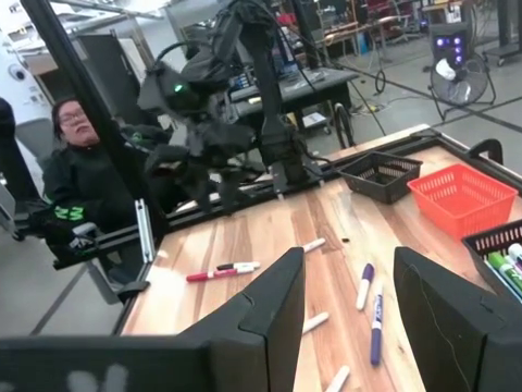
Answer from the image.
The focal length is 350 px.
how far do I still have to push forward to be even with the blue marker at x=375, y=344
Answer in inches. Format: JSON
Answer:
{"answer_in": 9.3}
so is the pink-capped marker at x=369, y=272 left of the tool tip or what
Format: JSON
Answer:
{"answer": false}
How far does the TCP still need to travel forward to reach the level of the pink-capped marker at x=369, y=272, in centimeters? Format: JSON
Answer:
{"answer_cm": 36.4}
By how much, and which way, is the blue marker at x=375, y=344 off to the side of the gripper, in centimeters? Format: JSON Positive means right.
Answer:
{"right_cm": 6.2}
